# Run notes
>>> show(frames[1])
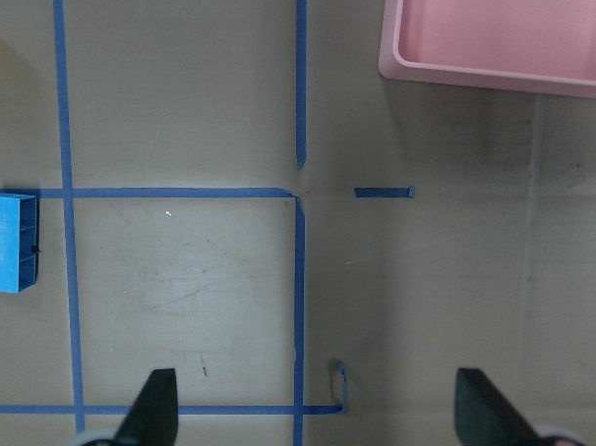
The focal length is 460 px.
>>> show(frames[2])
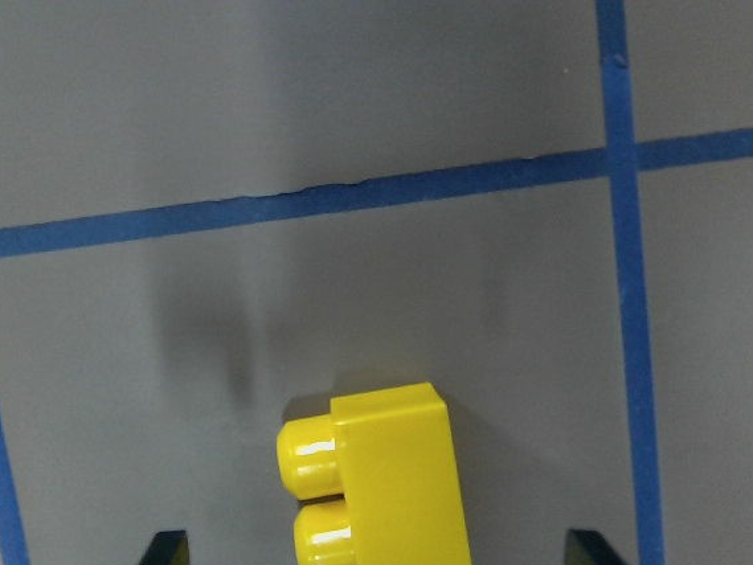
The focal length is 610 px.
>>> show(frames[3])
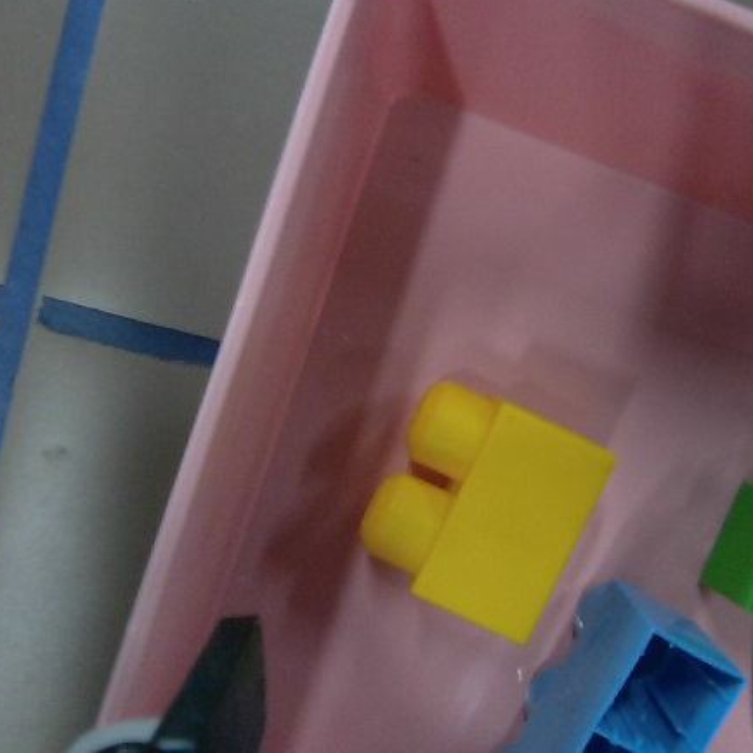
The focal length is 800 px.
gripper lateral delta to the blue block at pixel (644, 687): 1.8 in to the right.
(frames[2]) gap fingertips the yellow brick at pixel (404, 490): 1.5 in.
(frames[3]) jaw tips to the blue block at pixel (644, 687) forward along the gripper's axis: 3.2 in.
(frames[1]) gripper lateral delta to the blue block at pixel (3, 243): 11.4 in to the left.
